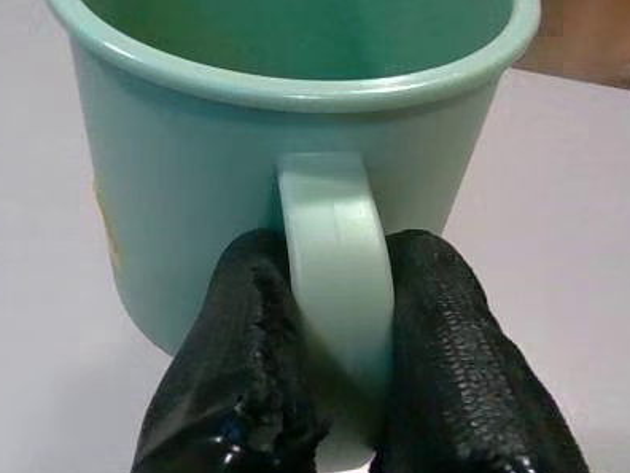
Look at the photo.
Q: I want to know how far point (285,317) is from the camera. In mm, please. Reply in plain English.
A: The camera is separated from point (285,317) by 70 millimetres.
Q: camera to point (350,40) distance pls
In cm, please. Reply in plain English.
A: Point (350,40) has a depth from the camera of 15.5 centimetres.
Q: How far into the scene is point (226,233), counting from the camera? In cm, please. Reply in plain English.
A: Point (226,233) sits 10.3 centimetres from the camera.
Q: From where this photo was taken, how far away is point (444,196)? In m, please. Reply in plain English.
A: The depth of point (444,196) is 0.117 metres.
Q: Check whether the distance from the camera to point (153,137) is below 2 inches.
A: no
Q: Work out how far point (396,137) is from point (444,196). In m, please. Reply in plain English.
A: Taking depth into account, point (396,137) and point (444,196) are 0.030 metres apart.
